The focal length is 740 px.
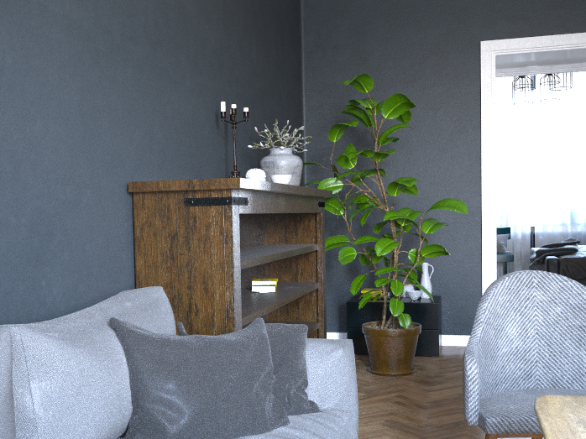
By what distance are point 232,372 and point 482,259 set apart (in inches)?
157

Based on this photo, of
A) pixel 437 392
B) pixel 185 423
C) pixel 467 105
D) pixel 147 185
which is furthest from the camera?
pixel 467 105

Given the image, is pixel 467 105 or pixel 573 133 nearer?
pixel 467 105

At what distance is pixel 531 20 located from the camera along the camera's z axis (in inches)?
221

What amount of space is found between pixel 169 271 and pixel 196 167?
2.97ft

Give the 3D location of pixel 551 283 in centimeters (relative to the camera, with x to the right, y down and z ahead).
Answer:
(91, 23, 266)

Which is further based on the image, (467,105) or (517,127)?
(517,127)

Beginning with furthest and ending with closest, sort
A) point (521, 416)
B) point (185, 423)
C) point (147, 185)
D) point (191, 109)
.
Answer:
point (191, 109) > point (147, 185) > point (521, 416) > point (185, 423)

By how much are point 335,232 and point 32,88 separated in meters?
3.89

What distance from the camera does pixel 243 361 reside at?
2.06m

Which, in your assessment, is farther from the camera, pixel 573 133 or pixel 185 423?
pixel 573 133

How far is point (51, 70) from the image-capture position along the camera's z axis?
237cm

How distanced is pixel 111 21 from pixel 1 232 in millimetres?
1061

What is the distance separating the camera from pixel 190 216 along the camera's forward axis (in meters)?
2.83

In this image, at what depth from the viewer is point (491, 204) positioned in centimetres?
565

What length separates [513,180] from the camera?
393 inches

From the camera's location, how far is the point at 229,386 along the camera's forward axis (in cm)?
200

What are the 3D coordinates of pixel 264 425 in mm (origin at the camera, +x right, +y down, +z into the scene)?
(-80, 572, 2035)

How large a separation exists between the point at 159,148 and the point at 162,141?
4cm

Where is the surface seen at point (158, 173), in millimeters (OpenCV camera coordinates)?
(-577, -197, 3174)

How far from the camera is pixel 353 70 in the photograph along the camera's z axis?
5.90m

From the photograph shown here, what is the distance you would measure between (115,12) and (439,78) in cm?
345

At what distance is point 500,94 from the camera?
10056mm
